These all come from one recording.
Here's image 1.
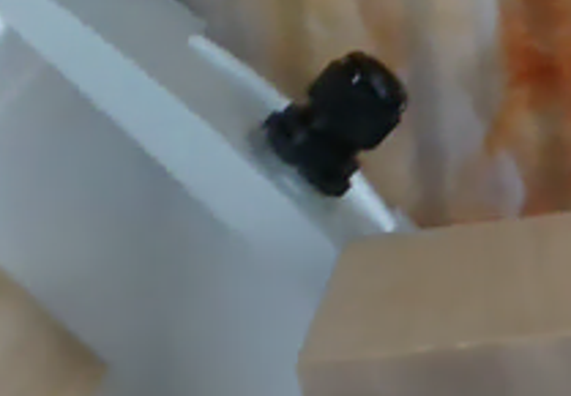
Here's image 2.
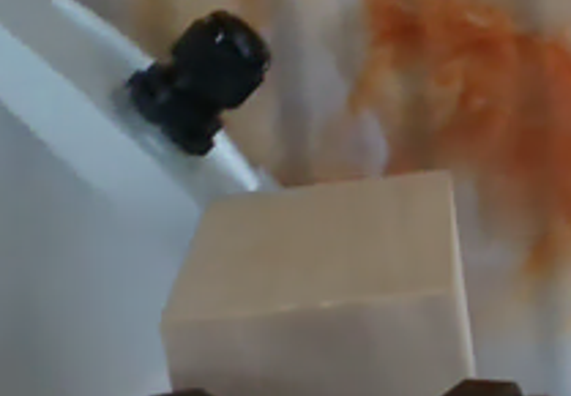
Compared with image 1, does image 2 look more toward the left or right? right
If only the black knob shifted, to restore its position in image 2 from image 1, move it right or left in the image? left
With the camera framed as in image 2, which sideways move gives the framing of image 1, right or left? left
